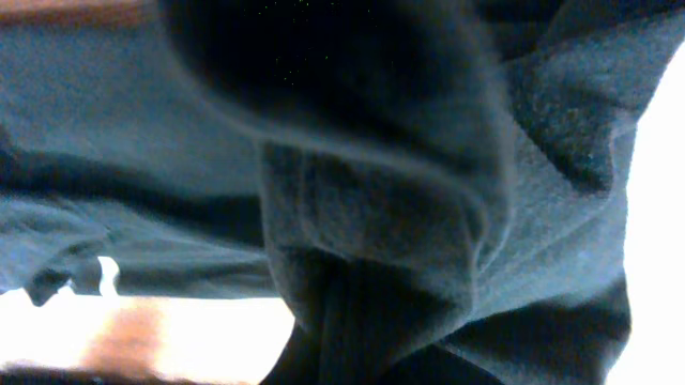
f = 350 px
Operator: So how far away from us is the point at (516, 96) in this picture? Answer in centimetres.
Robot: roughly 14.3 centimeters
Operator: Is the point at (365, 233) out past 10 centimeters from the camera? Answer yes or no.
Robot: yes
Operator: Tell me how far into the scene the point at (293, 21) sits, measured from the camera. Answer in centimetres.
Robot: roughly 14.0 centimeters
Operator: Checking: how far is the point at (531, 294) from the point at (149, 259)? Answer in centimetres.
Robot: roughly 24.0 centimeters
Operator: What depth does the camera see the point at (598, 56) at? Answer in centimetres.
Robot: roughly 12.8 centimeters
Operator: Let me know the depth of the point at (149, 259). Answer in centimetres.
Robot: roughly 23.5 centimeters
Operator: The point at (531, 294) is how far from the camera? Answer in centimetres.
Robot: roughly 19.1 centimeters
